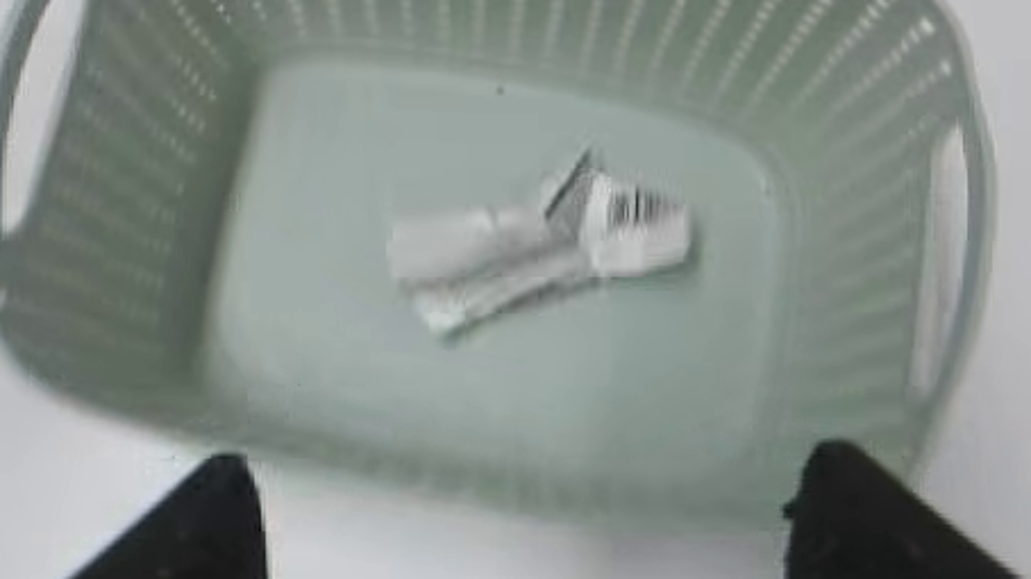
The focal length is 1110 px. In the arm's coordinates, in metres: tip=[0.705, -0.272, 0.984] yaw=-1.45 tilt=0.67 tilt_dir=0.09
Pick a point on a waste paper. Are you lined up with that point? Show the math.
Waste paper: pixel (539, 244)
Going straight down, the gripper lands at: (502, 568)
Offset right in the image ~ 0.011 m
Offset up in the image ~ 0.088 m
Image right, in the arm's axes = (cos(yaw), sin(yaw)) = (cos(-1.45), sin(-1.45)) = (0.121, -0.993)
Image up, in the arm's axes = (-sin(yaw), cos(yaw)) = (0.993, 0.121)
Move = offset right * image right + offset up * image up = 0.011 * (0.121, -0.993) + 0.088 * (0.993, 0.121) = (0.089, 0.000) m
New position = tip + move = (0.705, -0.272) + (0.089, 0.000) = (0.794, -0.272) m
Length of the move = sqrt(0.089**2 + 0.000**2) = 0.089 m
Lined up (within 0.02 m)? 0.089 >= 0.02, so no
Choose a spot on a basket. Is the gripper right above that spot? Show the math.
Basket: pixel (107, 146)
Going straight down, the gripper lands at: (502, 568)
Offset right in the image ~ -0.095 m
Offset up in the image ~ 0.098 m
Image right, in the arm's axes = (cos(yaw), sin(yaw)) = (cos(-1.45), sin(-1.45)) = (0.121, -0.993)
Image up, in the arm's axes = (-sin(yaw), cos(yaw)) = (0.993, 0.121)
Move = offset right * image right + offset up * image up = -0.095 * (0.121, -0.993) + 0.098 * (0.993, 0.121) = (0.086, 0.106) m
New position = tip + move = (0.705, -0.272) + (0.086, 0.106) = (0.791, -0.166) m
Length of the move = sqrt(0.086**2 + 0.106**2) = 0.136 m
Lined up (within 0.02 m)? 0.136 >= 0.02, so no
